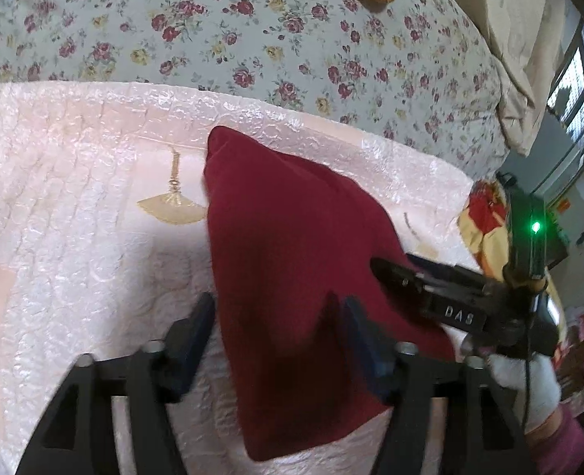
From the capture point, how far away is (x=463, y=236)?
45.6 cm

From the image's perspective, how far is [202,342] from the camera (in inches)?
3.41

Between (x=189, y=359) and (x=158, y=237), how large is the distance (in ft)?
0.50

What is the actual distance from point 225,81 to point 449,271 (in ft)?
1.10

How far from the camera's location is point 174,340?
0.08 m

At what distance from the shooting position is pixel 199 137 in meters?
0.26

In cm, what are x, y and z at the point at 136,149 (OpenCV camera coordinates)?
(-17.6, -10.1, 23.3)

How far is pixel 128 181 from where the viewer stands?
21.6 cm

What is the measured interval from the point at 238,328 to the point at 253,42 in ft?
1.10

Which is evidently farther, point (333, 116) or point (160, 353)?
point (333, 116)

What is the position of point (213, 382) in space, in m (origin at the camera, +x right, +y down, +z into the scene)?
(-0.049, 0.093, 0.135)

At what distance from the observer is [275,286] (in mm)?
127

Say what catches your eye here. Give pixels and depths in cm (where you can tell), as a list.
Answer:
- pink quilted cover (77,216): 16.3 cm
- gold fan motif (171,208): 22.1 cm
- red garment (294,266)

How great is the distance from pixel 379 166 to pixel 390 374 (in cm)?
35.2

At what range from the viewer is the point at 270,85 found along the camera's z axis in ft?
0.95

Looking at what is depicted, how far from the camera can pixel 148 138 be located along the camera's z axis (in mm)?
236

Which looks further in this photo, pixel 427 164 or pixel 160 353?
pixel 427 164

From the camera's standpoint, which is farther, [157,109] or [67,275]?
[157,109]
